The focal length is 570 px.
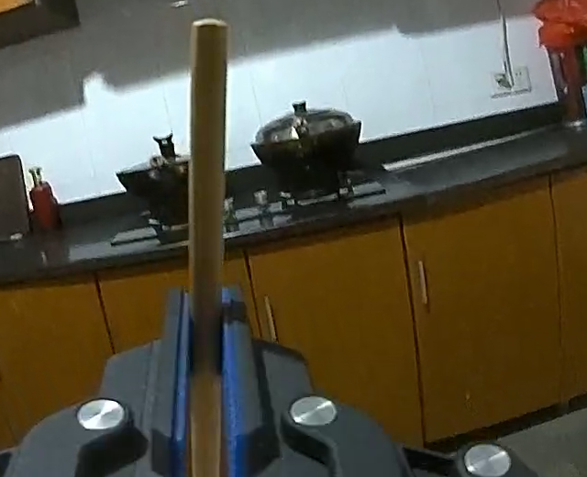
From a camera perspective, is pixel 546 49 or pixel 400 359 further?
pixel 546 49

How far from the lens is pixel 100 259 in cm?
135.1

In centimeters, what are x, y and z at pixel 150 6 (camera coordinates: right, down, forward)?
(-48.1, -79.8, 178.6)

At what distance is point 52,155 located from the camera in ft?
6.100

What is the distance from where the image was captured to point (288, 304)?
4.551ft

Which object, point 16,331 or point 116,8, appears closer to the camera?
point 16,331

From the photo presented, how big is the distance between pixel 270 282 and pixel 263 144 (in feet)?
1.366

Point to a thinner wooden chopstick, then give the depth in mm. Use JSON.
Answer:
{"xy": [207, 210], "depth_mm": 104}

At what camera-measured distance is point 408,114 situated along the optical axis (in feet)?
6.183

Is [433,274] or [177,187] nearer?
[433,274]

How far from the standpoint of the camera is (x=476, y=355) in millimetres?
1440

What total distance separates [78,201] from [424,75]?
1291mm

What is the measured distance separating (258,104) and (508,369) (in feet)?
3.804

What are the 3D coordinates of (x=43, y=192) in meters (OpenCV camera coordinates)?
(-0.865, -0.150, 1.820)

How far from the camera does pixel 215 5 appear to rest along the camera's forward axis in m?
1.795

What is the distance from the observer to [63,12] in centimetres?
164.6

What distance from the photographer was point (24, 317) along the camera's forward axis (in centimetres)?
136.8

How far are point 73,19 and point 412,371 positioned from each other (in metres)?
1.557
